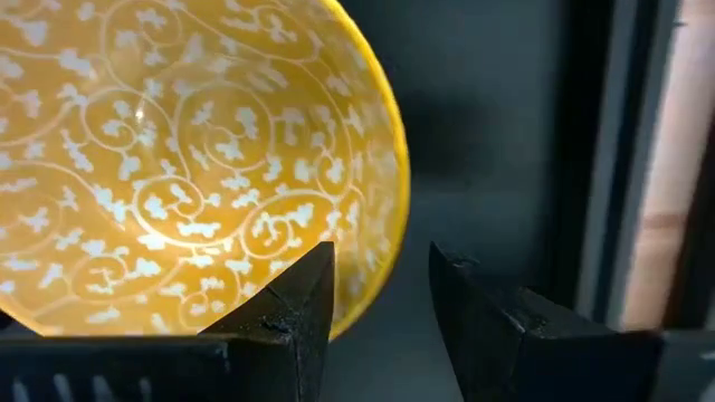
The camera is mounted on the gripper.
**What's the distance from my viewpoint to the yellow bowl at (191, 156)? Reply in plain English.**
That's 135 mm.

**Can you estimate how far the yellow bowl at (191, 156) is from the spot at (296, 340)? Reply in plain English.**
I'd say 99 mm.

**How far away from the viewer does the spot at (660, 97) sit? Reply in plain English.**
The camera is 126 mm from the spot at (660, 97).

